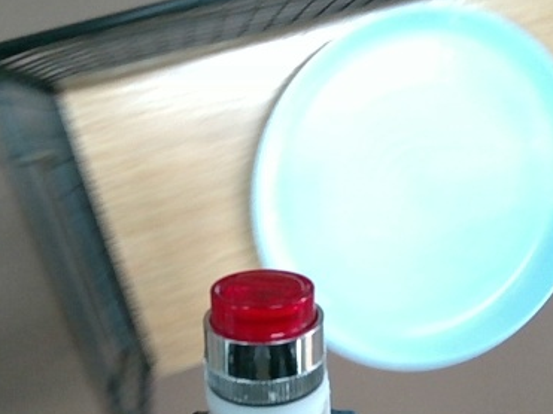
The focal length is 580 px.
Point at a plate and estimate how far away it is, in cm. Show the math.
Location: (422, 169)
Edge pixels: (319, 50), (532, 314)
Apparent size = √((532 − 319)² + (314 − 50)²) = 339 px
True size ≈ 18.7 cm
Distance = focal length × true size / apparent size = 580 × 18.7 / 339 = 32.0 cm
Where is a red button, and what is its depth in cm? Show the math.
Location: (261, 306)
Edge pixels: (212, 306), (315, 306)
Apparent size = 315 − 212 = 103 px
True size ≈ 2.5 cm
Distance = focal length × true size / apparent size = 580 × 2.5 / 103 = 14.1 cm
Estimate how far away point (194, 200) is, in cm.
29.2
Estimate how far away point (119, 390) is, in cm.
23.1
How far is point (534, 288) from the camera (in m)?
0.332
